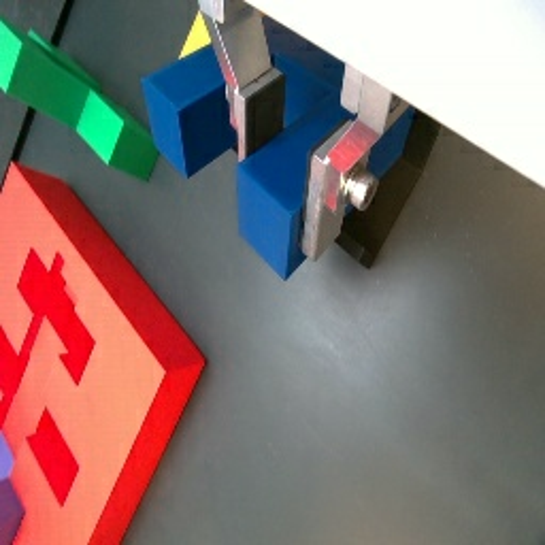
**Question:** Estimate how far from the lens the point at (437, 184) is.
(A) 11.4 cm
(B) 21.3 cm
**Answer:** B

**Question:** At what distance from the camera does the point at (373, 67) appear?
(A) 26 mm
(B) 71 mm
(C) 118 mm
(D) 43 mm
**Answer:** B

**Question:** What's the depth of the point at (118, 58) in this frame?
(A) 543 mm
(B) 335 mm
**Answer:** B

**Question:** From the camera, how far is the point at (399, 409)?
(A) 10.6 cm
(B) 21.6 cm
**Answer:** B

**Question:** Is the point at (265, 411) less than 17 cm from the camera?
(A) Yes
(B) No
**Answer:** B

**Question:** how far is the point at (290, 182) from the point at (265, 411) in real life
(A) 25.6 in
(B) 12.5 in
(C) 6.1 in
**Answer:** C

